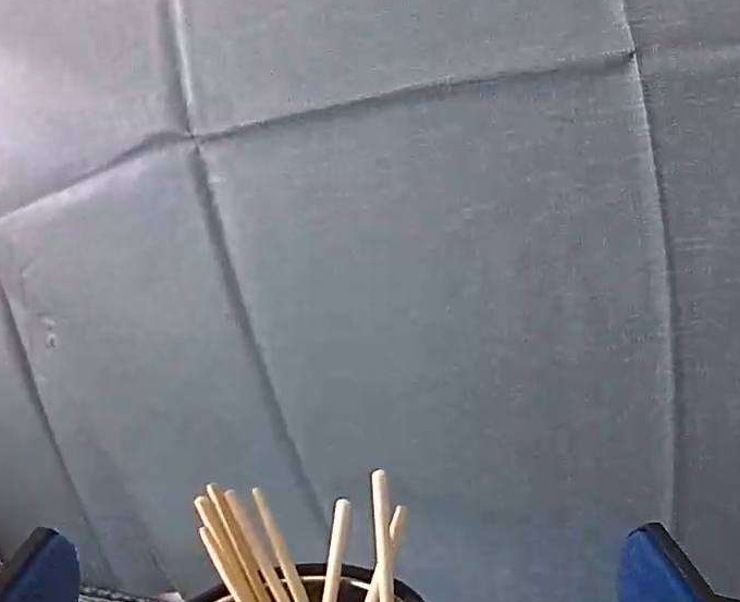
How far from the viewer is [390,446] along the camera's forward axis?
34.9 cm

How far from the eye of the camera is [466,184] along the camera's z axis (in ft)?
0.946

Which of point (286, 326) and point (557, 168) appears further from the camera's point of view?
point (286, 326)

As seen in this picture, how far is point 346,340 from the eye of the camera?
334mm

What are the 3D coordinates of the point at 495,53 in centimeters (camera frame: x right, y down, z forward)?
(5.3, -10.4, 26.6)

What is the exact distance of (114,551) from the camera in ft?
1.541

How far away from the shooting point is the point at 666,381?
28.7 cm

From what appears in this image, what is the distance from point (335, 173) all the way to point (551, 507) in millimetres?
202

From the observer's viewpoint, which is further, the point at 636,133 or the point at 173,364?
the point at 173,364

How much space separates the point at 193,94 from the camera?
315 millimetres

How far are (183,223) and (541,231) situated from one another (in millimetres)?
182

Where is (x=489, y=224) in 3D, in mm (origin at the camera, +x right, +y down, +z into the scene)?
(52, -34, 291)

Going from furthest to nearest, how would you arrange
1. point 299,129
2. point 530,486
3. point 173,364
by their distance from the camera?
point 173,364, point 530,486, point 299,129

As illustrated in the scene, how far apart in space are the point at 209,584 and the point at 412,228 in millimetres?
307

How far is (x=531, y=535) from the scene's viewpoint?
13.43 inches

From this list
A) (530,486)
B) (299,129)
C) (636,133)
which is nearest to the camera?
(636,133)

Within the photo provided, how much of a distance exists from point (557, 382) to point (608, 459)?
50 millimetres

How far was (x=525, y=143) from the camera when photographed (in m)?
0.274

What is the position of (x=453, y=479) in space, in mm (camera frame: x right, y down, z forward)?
(44, 94, 343)

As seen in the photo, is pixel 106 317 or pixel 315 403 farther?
pixel 106 317

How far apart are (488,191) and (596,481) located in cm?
15.5

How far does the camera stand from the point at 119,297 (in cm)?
37.5

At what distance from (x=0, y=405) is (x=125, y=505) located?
5.15 inches
